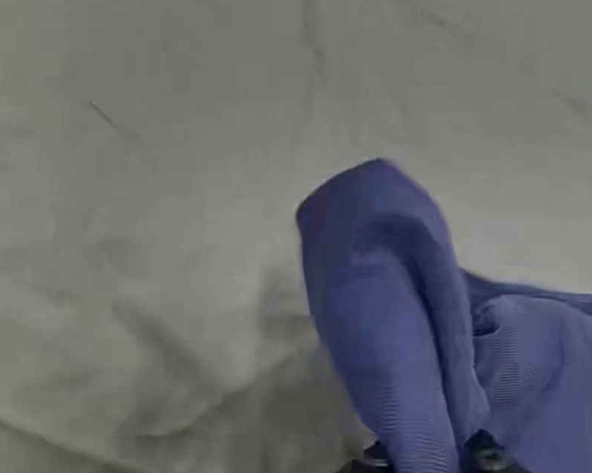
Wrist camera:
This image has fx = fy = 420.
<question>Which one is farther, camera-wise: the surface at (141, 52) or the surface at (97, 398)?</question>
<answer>The surface at (141, 52)</answer>
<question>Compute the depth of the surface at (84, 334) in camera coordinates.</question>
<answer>16.8 cm</answer>
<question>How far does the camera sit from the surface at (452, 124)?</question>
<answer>25.5 cm</answer>
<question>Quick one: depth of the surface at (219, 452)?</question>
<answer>16.5 cm</answer>
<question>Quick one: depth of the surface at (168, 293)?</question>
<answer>18.3 cm</answer>
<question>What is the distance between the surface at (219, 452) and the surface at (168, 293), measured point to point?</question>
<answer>6.9 cm</answer>
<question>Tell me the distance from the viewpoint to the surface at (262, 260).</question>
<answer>19.7 cm</answer>
